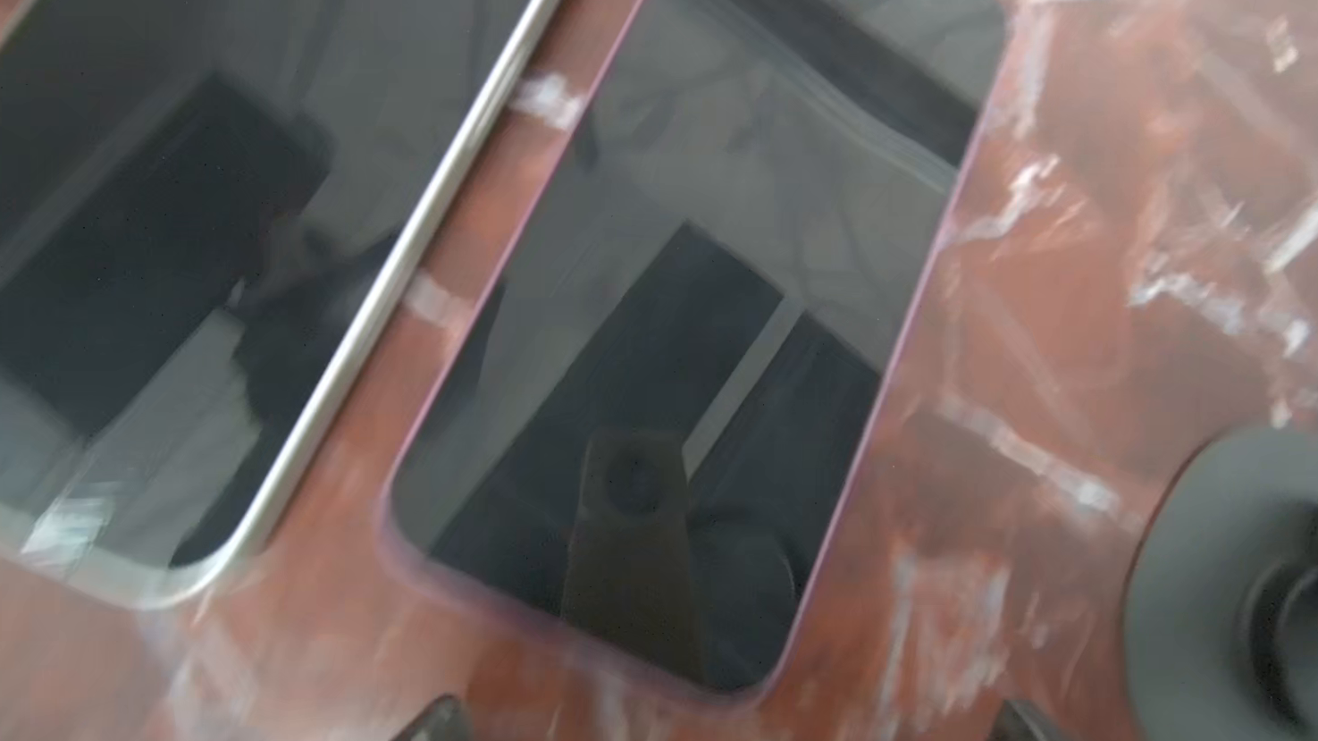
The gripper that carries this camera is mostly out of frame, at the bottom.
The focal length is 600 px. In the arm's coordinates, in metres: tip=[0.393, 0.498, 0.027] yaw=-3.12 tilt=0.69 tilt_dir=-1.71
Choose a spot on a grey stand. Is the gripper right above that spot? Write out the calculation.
Grey stand: pixel (1297, 655)
Where the gripper would land: (708, 706)
Gap right in the picture ≈ 0.115 m
Gap up in the picture ≈ 0.006 m
Picture right, in the arm's axes = (cos(yaw), sin(yaw)) = (cos(-3.12), sin(-3.12)) = (-1.000, -0.022)
Picture up, in the arm's axes = (-sin(yaw), cos(yaw)) = (0.022, -1.000)
Move = gap right × picture right + gap up × picture up = 0.115 × (-1.000, -0.022) + 0.006 × (0.022, -1.000) = (-0.115, -0.009) m
Target = tip + move = (0.393, 0.498) + (-0.115, -0.009) = (0.278, 0.489) m
Distance to move = √((-0.115)² + (-0.009)²) = 0.115 m
Lined up (within 0.02 m)? 0.115 ≥ 0.02, so no
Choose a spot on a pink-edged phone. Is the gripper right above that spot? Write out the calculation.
Pink-edged phone: pixel (702, 284)
Where the gripper would land: (708, 706)
Gap right in the picture ≈ -0.003 m
Gap up in the picture ≈ 0.069 m
Picture right, in the arm's axes = (cos(yaw), sin(yaw)) = (cos(-3.12), sin(-3.12)) = (-1.000, -0.022)
Picture up, in the arm's axes = (-sin(yaw), cos(yaw)) = (0.022, -1.000)
Move = gap right × picture right + gap up × picture up = -0.003 × (-1.000, -0.022) + 0.069 × (0.022, -1.000) = (0.005, -0.069) m
Target = tip + move = (0.393, 0.498) + (0.005, -0.069) = (0.398, 0.429) m
Distance to move = √(0.005² + (-0.069)²) = 0.069 m
Lined up (within 0.02 m)? 0.069 ≥ 0.02, so no
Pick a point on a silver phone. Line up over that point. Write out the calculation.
Silver phone: pixel (211, 213)
Where the gripper would land: (708, 706)
Gap right in the picture ≈ -0.083 m
Gap up in the picture ≈ 0.076 m
Picture right, in the arm's axes = (cos(yaw), sin(yaw)) = (cos(-3.12), sin(-3.12)) = (-1.000, -0.022)
Picture up, in the arm's axes = (-sin(yaw), cos(yaw)) = (0.022, -1.000)
Move = gap right × picture right + gap up × picture up = -0.083 × (-1.000, -0.022) + 0.076 × (0.022, -1.000) = (0.085, -0.074) m
Target = tip + move = (0.393, 0.498) + (0.085, -0.074) = (0.478, 0.424) m
Distance to move = √(0.085² + (-0.074)²) = 0.113 m
Lined up before the move (within 0.02 m)? 0.113 ≥ 0.02, so no
